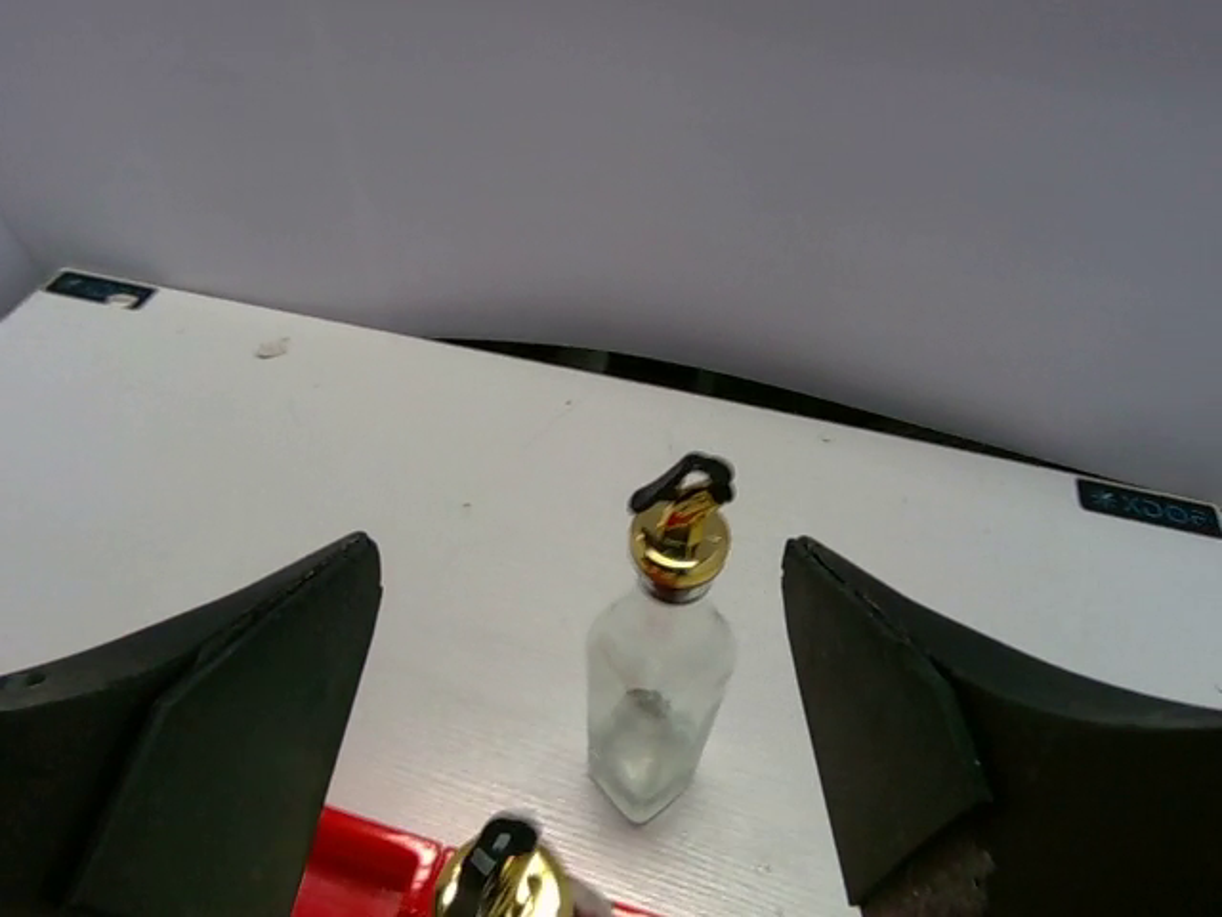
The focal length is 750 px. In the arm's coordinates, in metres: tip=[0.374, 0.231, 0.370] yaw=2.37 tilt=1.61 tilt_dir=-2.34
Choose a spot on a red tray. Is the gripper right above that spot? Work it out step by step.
Red tray: at (367, 870)
Spot straight below the gripper: (597, 915)
Gap right in the picture ~ -0.121 m
Gap up in the picture ~ 0.012 m
Picture right, in the arm's axes = (cos(yaw), sin(yaw)) = (cos(2.37), sin(2.37)) = (-0.717, 0.697)
Picture up, in the arm's axes = (-sin(yaw), cos(yaw)) = (-0.697, -0.717)
Move = gap right * picture right + gap up * picture up = -0.121 * (-0.717, 0.697) + 0.012 * (-0.697, -0.717) = (0.078, -0.093) m
New position = tip + move = (0.374, 0.231) + (0.078, -0.093) = (0.452, 0.138) m
Length of the move = sqrt(0.078**2 + (-0.093)**2) = 0.121 m
Lined up (within 0.02 m)? 0.121 >= 0.02, so no
